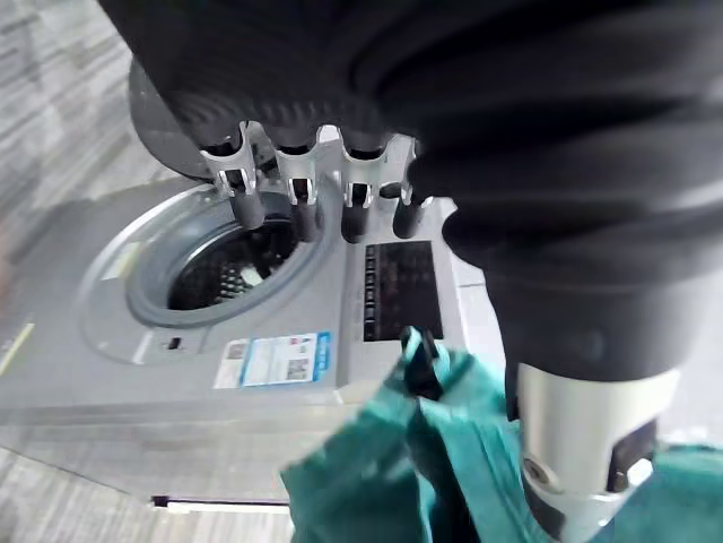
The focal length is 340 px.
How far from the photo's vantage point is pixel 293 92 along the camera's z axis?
0.226 feet

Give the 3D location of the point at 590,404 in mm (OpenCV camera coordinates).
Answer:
(47, 26, 74)

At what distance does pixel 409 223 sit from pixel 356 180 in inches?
1.69

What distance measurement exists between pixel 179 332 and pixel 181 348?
0.03 metres

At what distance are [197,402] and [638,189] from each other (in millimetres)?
407

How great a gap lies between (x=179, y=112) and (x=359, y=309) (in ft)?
0.92

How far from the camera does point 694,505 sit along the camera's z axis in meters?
0.13

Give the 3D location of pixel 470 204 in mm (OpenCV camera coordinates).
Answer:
(18, -15, 63)

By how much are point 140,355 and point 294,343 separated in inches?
8.08

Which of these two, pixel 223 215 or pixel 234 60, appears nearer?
pixel 234 60

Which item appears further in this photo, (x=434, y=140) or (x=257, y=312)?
(x=257, y=312)

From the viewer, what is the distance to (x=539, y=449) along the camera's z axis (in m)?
0.09

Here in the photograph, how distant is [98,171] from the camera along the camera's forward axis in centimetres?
82.0

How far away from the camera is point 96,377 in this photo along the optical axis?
40.2 centimetres

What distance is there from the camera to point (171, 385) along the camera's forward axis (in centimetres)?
36.3

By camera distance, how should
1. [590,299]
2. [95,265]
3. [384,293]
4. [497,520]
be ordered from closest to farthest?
[590,299], [497,520], [384,293], [95,265]

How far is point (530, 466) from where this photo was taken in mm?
97

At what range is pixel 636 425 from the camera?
75 millimetres

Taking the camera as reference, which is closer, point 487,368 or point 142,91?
point 487,368

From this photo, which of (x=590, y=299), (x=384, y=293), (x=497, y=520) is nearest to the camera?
(x=590, y=299)

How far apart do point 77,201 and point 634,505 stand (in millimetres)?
1022

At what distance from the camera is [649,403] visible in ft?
0.23

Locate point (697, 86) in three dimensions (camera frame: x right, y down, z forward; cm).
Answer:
(4.1, -2.4, 4.2)
